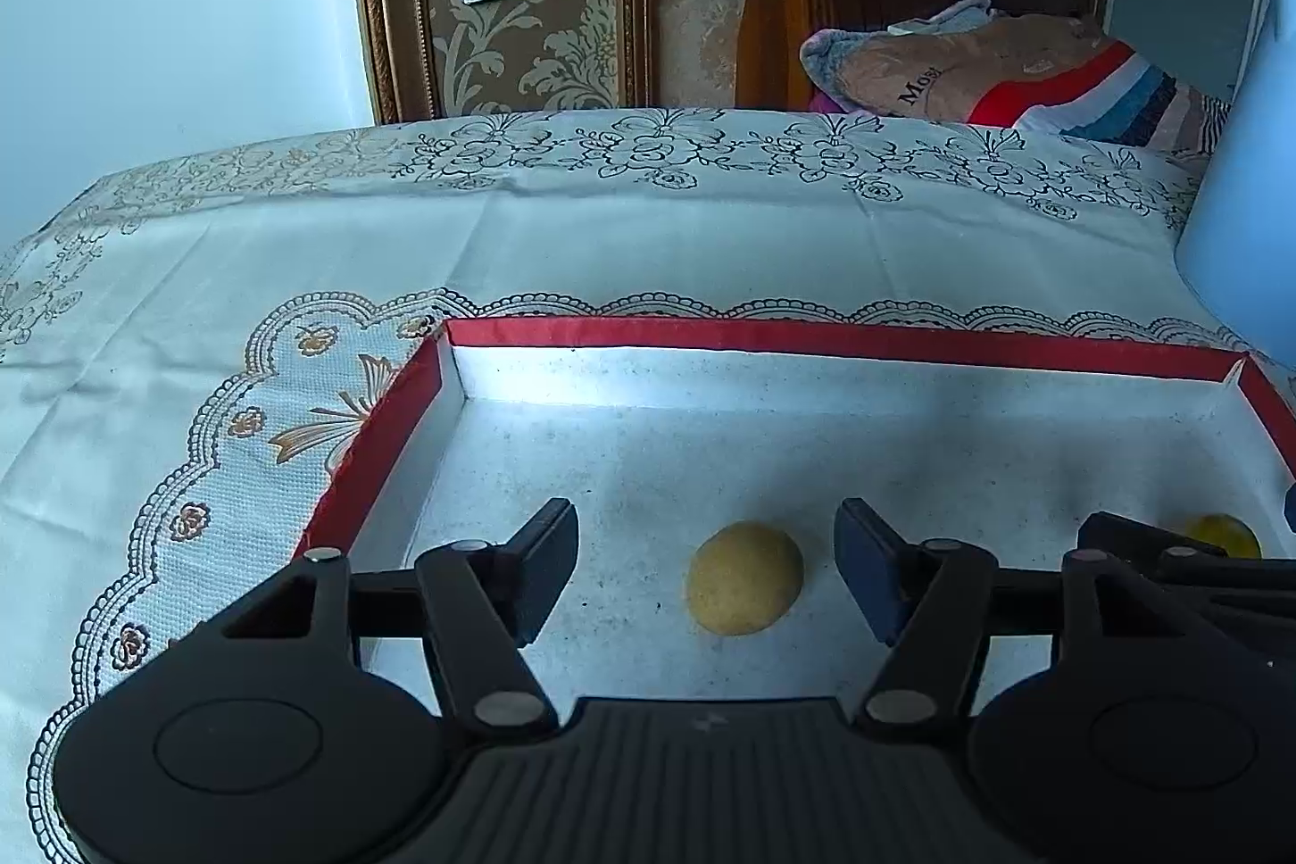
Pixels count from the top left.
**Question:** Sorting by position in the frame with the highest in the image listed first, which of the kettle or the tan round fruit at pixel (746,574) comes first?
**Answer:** The kettle.

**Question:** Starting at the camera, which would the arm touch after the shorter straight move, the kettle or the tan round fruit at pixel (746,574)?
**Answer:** The tan round fruit.

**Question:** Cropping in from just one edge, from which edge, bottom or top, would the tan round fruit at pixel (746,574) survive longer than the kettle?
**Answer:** Top.

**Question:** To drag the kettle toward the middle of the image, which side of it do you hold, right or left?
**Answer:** Left.

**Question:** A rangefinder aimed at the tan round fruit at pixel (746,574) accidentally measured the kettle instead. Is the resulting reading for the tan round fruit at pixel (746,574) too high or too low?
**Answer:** Too high.

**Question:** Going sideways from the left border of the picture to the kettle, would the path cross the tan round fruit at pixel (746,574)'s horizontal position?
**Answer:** Yes.

